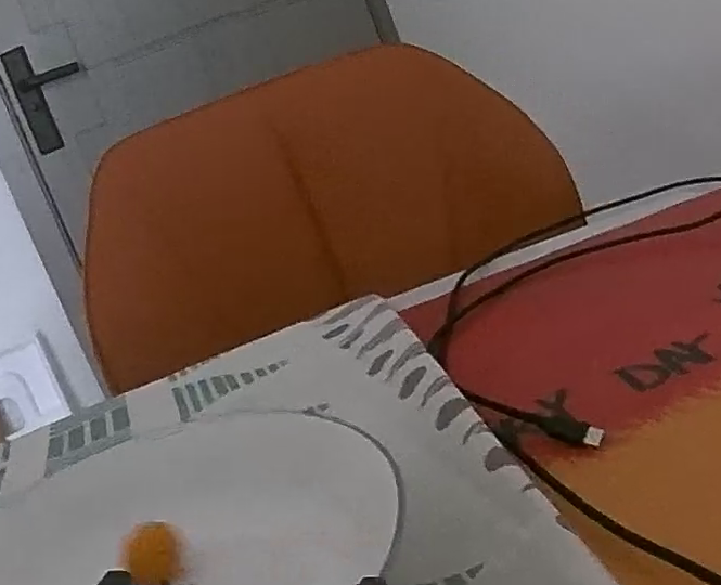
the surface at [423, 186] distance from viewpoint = 81.0 centimeters
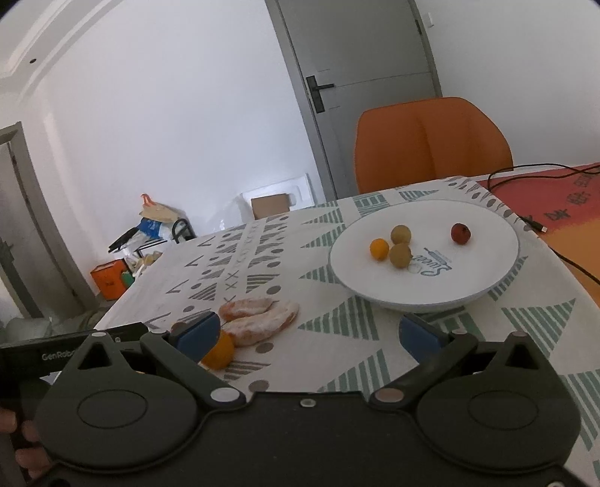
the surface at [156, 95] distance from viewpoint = 153.0 centimeters
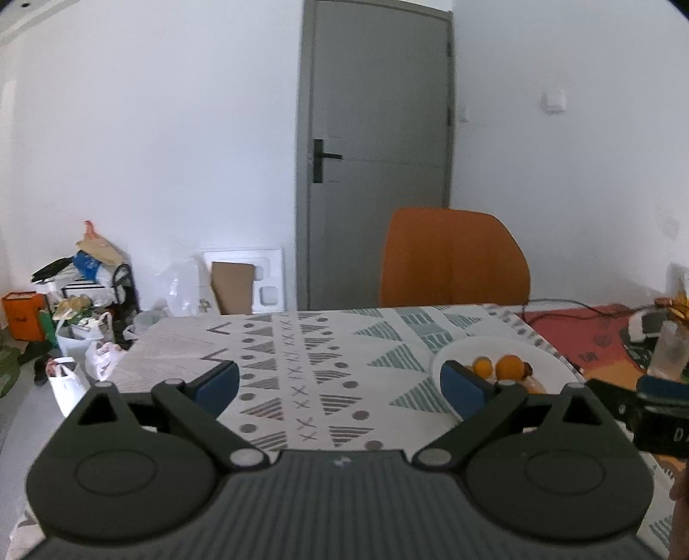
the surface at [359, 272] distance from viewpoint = 186.6 centimeters
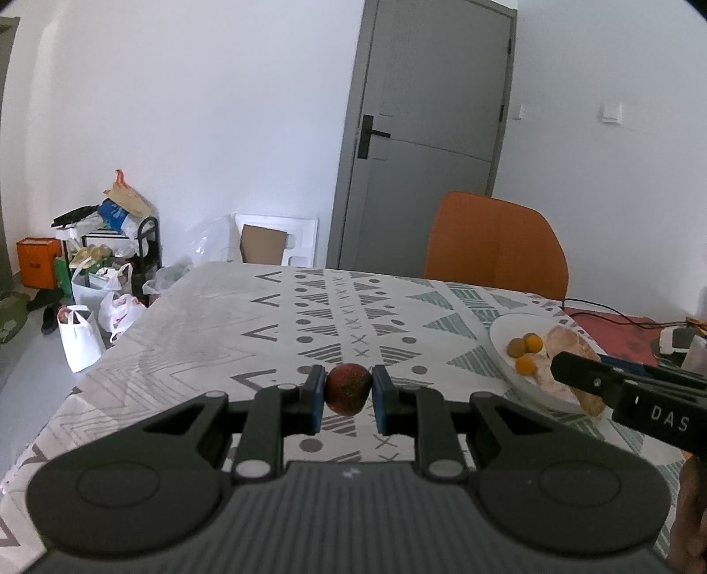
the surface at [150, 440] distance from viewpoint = 6.1 centimeters
